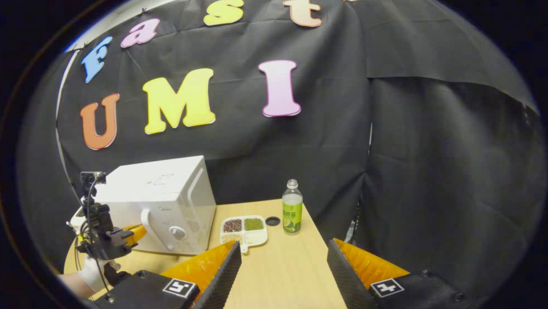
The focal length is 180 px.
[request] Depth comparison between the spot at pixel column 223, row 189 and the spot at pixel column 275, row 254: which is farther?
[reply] spot at pixel column 223, row 189
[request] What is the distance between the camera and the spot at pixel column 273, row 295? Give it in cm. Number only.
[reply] 29.3
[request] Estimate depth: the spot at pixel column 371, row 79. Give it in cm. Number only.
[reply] 70.0
